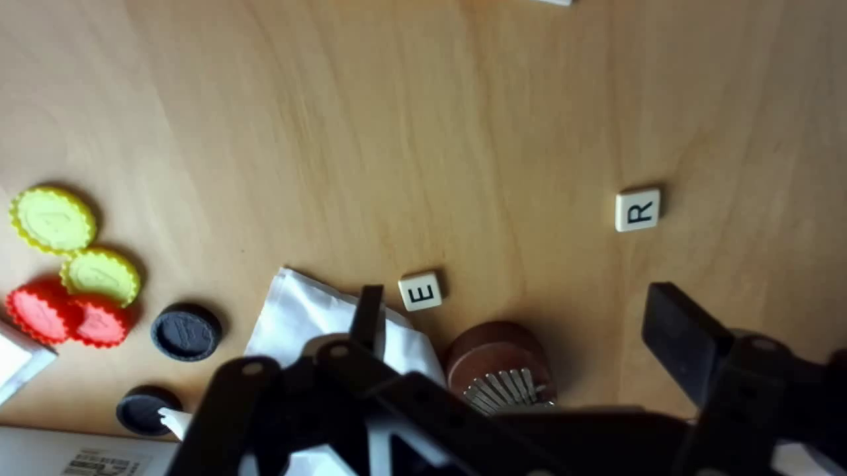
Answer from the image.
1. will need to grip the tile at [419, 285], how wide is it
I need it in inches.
0.7 in or so.
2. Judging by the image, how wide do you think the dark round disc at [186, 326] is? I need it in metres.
Around 0.031 m across.
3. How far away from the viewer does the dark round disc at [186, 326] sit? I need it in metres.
Its depth is about 0.238 m.
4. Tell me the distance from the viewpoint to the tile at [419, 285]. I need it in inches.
9.2 in from the camera.
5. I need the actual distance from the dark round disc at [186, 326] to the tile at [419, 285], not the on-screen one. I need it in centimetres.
The distance is about 11.6 cm.
